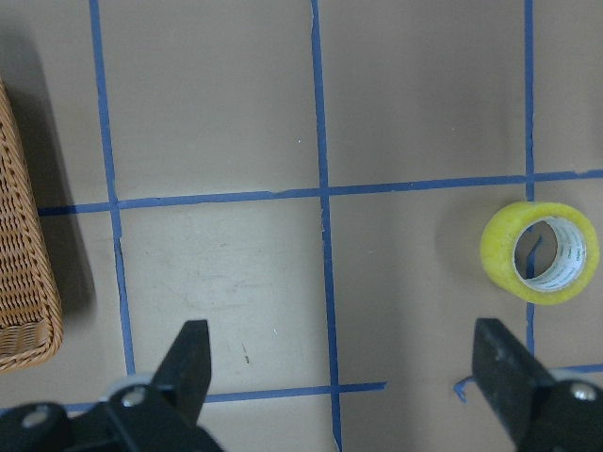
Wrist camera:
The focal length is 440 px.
Prompt: gripper to the tape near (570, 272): go left or go right?
Response: Right.

Prompt: How much further along its pointing direction must the tool tip go to reach the level of the tape?
Response: Approx. 325 mm.

